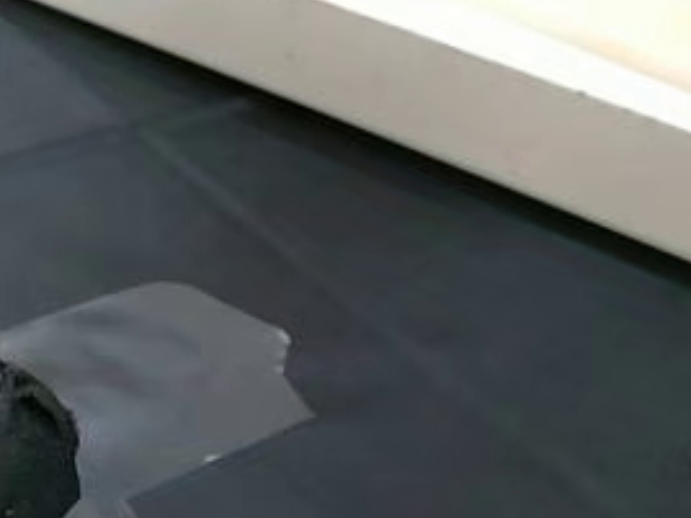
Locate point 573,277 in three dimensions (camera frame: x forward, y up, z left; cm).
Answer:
(25.3, -0.5, -5.5)

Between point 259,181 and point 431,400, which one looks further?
point 259,181

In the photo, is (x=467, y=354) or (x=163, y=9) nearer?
(x=467, y=354)

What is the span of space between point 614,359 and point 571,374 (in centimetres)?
1.3

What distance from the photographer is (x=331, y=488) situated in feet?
0.611

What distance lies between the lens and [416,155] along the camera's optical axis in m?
0.294

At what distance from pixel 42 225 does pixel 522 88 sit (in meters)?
0.123

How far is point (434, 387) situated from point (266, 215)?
0.070 m

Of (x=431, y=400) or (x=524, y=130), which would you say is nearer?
(x=431, y=400)

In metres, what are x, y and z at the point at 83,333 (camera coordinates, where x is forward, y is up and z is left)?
(0.212, -0.015, 0.053)

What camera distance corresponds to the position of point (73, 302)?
220 mm

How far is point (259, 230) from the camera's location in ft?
0.829

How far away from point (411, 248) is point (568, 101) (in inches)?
2.17

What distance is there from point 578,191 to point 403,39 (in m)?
0.061

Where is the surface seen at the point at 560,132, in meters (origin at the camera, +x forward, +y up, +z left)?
(0.269, 0.032, -0.055)

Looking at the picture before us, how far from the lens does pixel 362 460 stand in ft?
0.633

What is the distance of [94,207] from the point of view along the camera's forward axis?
25.2 centimetres

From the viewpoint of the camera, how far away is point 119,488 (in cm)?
17.9

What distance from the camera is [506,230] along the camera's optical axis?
0.267 meters

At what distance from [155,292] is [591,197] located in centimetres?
11.6

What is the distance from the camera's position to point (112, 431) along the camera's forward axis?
19.0 centimetres
